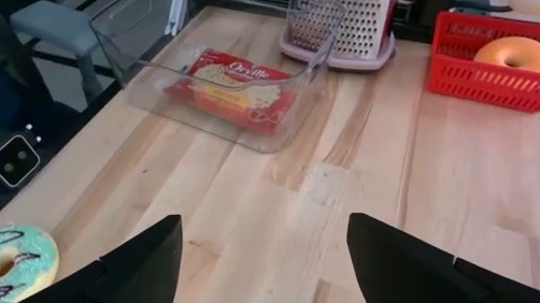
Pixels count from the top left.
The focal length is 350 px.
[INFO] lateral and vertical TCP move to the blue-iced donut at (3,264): 21.1 cm left; 12.0 cm down.
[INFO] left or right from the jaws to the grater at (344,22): Right.
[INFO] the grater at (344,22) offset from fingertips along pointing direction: 38.3 cm.
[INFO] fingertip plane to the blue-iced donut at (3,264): 15.2 cm.
